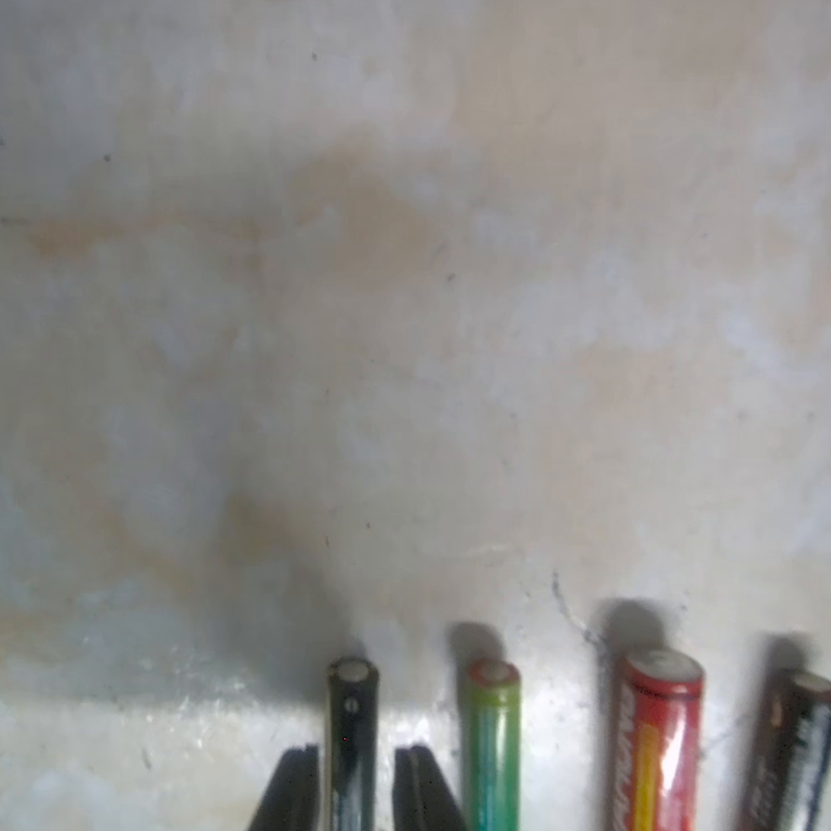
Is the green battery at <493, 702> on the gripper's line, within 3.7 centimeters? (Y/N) Y
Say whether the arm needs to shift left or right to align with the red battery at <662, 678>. right
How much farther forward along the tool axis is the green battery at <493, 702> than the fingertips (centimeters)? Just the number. 1.0
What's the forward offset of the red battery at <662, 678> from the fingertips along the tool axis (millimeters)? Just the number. 10
